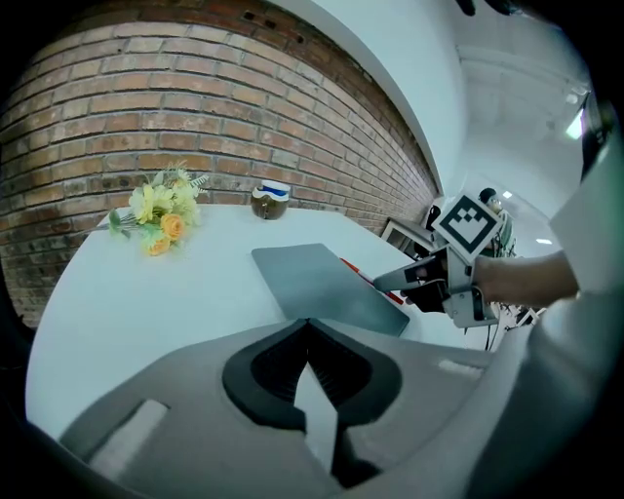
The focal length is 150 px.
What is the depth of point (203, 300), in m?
0.136
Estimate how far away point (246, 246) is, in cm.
24.5
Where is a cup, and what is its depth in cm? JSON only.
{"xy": [269, 200], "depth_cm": 33.3}
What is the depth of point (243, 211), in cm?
37.2
